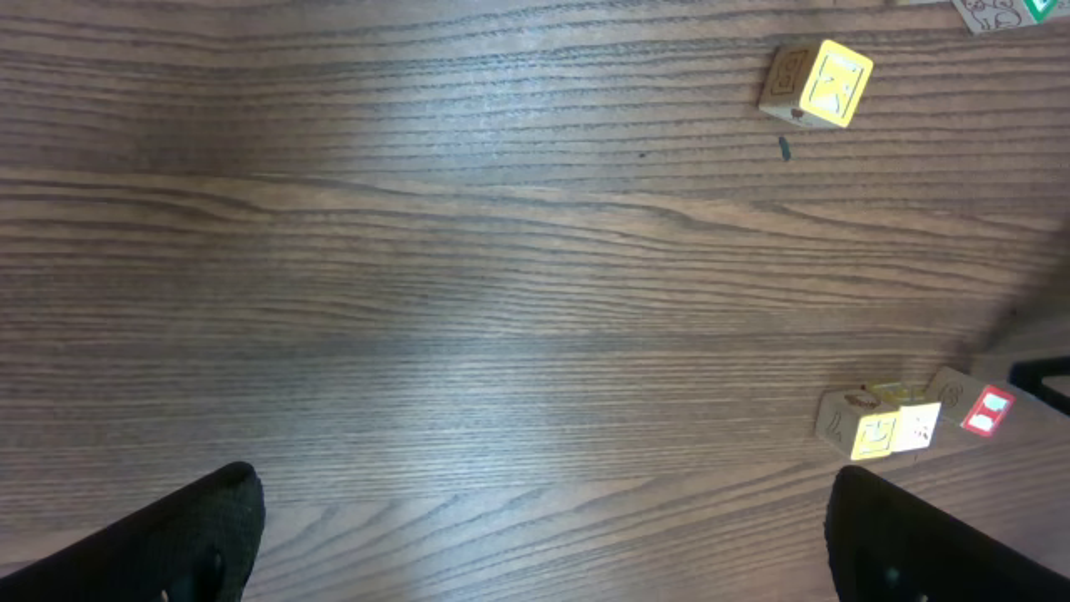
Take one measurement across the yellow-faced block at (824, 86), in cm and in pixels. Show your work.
Physical size ≈ 4.1 cm
Edge pixels: (773, 66), (859, 100)
Size in pixels = √((859 - 773)² + (100 - 66)²) = 92 px
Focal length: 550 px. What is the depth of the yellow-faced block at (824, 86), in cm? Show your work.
Distance from the camera = focal length · physical size / size in pixels = 550 · 4.1 / 92 = 24.5 cm
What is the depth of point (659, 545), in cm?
34.1
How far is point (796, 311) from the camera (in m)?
0.309
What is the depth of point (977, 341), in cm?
35.6
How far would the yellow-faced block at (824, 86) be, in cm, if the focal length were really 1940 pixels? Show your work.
Distance from the camera = focal length · physical size / size in pixels = 1940 · 4.1 / 92 = 86.5 cm
